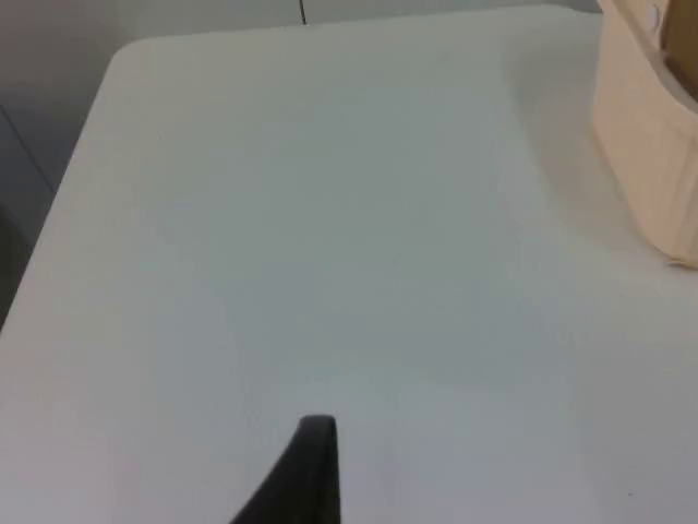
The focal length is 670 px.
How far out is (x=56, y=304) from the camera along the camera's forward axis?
51.9cm

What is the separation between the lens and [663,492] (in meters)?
0.384

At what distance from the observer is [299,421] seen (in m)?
0.432

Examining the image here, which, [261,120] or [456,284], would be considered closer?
[456,284]

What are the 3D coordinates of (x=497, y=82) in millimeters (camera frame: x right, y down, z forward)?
(141, -187, 657)

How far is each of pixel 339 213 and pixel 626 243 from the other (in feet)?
0.736

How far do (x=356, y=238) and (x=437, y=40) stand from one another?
0.296m

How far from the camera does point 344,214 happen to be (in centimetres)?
55.5

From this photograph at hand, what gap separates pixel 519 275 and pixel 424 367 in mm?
107

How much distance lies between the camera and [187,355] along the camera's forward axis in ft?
1.560

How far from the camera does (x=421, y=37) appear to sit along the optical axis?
723 mm

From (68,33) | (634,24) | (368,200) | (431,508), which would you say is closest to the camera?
(431,508)

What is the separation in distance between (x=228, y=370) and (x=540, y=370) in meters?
0.211

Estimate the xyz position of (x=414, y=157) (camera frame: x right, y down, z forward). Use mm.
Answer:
(55, -103, 595)

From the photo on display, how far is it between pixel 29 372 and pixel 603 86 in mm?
492

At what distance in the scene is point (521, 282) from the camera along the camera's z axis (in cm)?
49.2

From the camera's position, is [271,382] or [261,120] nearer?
[271,382]

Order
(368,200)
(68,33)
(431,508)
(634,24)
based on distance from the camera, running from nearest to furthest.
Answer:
(431,508), (634,24), (368,200), (68,33)

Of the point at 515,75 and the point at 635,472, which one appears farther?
the point at 515,75

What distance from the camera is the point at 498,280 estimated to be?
0.496 meters

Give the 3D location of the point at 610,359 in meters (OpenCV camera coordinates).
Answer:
(0.169, 0.056, 0.443)

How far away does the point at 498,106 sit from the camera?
63.2 centimetres

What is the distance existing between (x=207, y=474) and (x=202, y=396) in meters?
0.056
